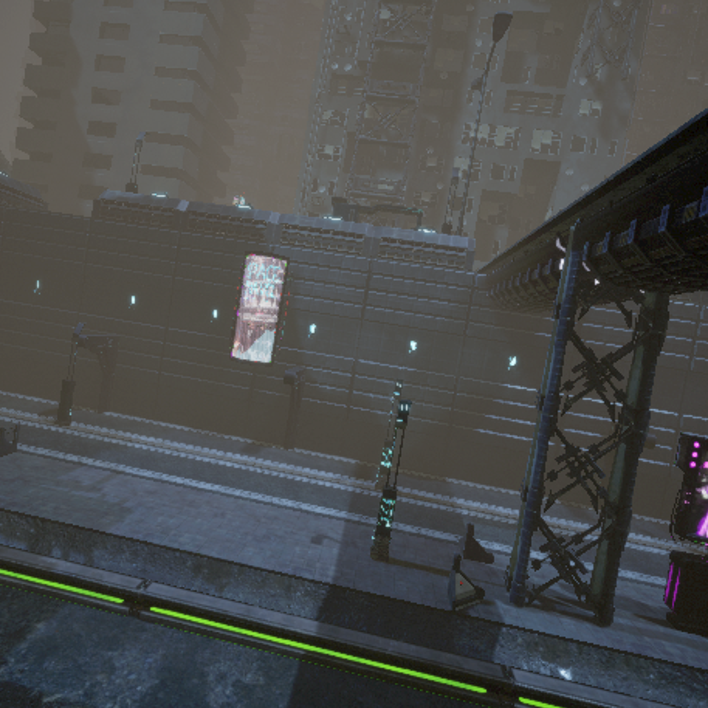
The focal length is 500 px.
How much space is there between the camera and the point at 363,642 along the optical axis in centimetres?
1330

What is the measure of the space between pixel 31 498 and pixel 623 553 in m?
23.8

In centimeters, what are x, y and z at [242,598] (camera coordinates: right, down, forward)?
(-337, 729, 1482)

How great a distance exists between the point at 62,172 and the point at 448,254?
125 ft

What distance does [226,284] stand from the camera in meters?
30.0

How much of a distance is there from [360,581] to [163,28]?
1950 inches

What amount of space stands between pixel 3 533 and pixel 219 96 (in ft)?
155

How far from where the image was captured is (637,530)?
85.6 ft

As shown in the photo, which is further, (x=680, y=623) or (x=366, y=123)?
(x=366, y=123)

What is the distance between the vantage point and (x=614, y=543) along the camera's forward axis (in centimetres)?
1582

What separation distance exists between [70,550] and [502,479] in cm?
2251

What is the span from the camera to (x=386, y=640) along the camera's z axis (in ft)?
44.5

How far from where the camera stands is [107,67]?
146ft

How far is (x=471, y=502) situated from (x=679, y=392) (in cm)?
1342

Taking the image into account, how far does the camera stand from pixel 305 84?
7520cm

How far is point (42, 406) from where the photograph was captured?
95.5 feet

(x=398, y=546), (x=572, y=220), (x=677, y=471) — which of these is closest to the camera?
(x=572, y=220)

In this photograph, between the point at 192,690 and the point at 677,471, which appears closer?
the point at 192,690

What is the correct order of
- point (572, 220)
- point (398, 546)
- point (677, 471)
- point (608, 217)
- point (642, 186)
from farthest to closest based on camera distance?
1. point (677, 471)
2. point (398, 546)
3. point (572, 220)
4. point (608, 217)
5. point (642, 186)

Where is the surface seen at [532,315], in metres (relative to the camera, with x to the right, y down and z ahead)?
(10.04, -2.26, 28.95)

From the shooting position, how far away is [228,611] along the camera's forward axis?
529 inches

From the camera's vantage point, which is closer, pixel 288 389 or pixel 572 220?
pixel 572 220

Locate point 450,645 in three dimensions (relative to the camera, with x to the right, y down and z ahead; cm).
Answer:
(267, 824, 1454)
